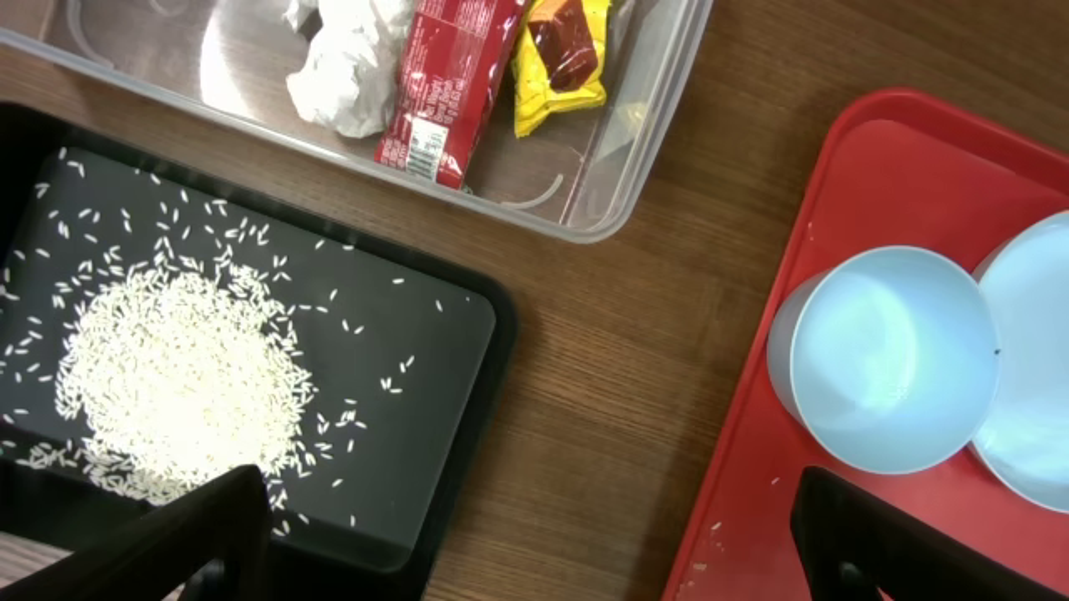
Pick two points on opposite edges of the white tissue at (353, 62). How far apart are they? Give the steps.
Physical span ≈ 3.8 cm
Endpoints: (310, 53), (395, 71)
Apparent span = √((395 - 310)² + (71 - 53)²) = 87 px
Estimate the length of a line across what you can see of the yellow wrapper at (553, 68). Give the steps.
Physical span ≈ 4.5 cm
Endpoints: (513, 68), (602, 68)
Apparent span = 602 - 513 = 89 px
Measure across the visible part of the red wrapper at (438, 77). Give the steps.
Physical span ≈ 4.5 cm
Endpoints: (403, 65), (495, 96)
Apparent span = √((495 - 403)² + (96 - 65)²) = 97 px
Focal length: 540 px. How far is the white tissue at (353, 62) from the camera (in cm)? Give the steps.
Depth = focal length × physical span / apparent span = 540 × 3.8 / 87 = 23.6 cm
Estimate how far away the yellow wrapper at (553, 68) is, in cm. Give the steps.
Depth = focal length × physical span / apparent span = 540 × 4.5 / 89 = 27.3 cm
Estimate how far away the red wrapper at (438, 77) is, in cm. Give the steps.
Depth = focal length × physical span / apparent span = 540 × 4.5 / 97 = 25.1 cm
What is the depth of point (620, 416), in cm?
31.3
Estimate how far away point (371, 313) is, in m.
0.292
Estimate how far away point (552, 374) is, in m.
0.308
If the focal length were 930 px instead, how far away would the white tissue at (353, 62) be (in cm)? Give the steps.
Depth = focal length × physical span / apparent span = 930 × 3.8 / 87 = 40.6 cm
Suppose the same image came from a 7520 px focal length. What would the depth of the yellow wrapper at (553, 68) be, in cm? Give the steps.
Depth = focal length × physical span / apparent span = 7520 × 4.5 / 89 = 380.2 cm
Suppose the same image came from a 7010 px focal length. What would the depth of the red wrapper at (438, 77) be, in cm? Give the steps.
Depth = focal length × physical span / apparent span = 7010 × 4.5 / 97 = 325.2 cm
